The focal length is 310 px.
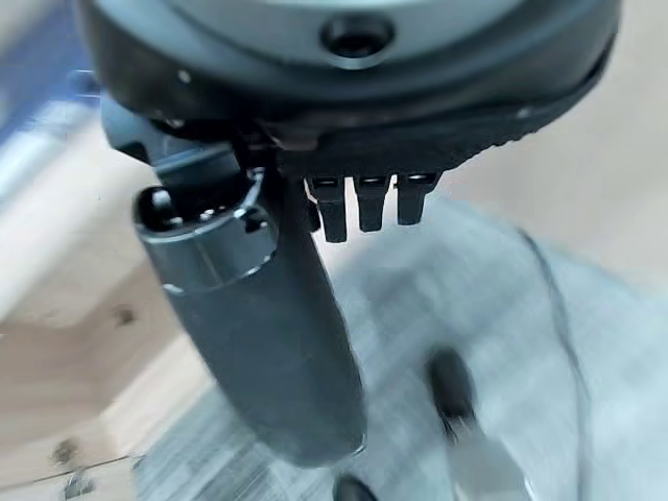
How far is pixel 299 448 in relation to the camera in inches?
4.52

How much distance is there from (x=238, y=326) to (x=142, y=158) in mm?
42

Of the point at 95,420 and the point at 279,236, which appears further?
the point at 95,420

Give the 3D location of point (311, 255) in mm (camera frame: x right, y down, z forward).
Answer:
(-6, -1, 89)

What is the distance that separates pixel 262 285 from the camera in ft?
0.251

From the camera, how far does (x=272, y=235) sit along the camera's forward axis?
0.070m

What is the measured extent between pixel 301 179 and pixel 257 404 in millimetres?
70

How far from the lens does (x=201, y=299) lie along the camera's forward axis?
70mm

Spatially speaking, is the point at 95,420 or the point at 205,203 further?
the point at 95,420

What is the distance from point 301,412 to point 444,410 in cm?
51.1

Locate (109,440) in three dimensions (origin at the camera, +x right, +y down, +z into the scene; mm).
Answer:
(-429, 347, 603)

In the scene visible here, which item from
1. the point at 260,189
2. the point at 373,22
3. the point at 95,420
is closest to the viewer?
the point at 373,22

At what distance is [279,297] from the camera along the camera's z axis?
81mm

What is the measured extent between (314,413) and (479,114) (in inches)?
3.75

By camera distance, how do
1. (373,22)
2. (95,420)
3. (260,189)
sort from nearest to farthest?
(373,22) < (260,189) < (95,420)

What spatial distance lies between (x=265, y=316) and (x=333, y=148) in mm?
45

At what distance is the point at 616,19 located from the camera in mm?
55

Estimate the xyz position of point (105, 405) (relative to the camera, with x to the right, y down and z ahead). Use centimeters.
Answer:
(-45.5, 29.2, 63.3)

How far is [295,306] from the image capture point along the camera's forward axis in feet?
0.281

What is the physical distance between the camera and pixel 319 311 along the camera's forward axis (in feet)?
0.311

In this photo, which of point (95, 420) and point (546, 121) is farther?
point (95, 420)

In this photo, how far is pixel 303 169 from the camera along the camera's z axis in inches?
2.76

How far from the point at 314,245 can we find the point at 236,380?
45 mm
